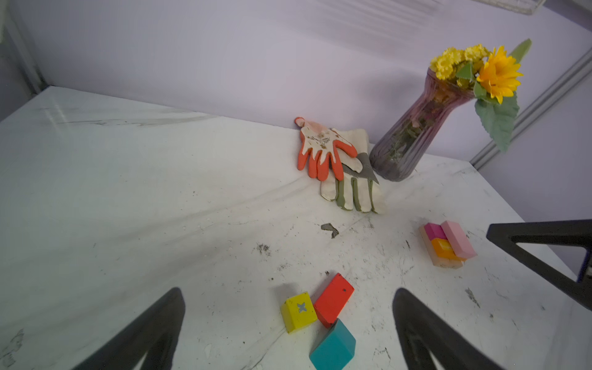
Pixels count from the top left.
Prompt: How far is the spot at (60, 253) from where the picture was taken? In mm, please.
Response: I'd say 236 millimetres.

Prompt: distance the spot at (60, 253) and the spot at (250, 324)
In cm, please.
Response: Around 22.8 centimetres, point to point.

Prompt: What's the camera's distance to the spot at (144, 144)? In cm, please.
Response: 37.1 centimetres from the camera.

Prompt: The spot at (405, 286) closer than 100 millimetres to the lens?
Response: No.

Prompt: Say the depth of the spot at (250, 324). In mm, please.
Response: The spot at (250, 324) sits about 241 millimetres away.

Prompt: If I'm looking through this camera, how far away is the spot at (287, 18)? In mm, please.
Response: Estimated at 400 millimetres.

